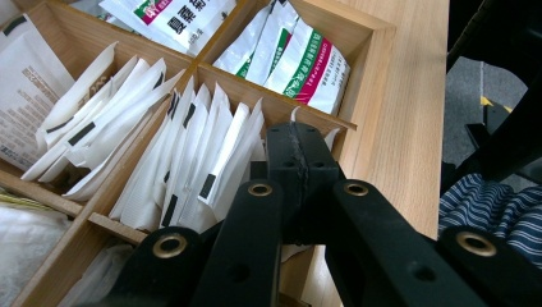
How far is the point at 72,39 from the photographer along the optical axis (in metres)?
0.123

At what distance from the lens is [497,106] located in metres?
1.420

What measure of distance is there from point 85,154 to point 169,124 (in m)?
0.029

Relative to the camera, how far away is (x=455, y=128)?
1.292 m

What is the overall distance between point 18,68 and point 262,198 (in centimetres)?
11.5

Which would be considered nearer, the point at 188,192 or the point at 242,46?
the point at 188,192

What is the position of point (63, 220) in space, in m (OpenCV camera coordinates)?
(-0.062, 0.020, 0.083)

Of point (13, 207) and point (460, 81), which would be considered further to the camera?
point (460, 81)

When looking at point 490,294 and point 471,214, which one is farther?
point 471,214

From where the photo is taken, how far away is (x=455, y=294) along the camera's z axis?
47mm

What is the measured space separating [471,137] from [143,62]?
150.3cm

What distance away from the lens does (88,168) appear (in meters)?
0.093

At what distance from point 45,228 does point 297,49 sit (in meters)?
0.127

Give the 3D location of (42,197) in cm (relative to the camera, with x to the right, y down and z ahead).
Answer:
(-6.6, 1.3, 8.0)

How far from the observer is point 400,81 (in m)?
0.246

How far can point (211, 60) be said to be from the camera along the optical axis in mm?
122

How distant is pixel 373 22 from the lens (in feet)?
0.491
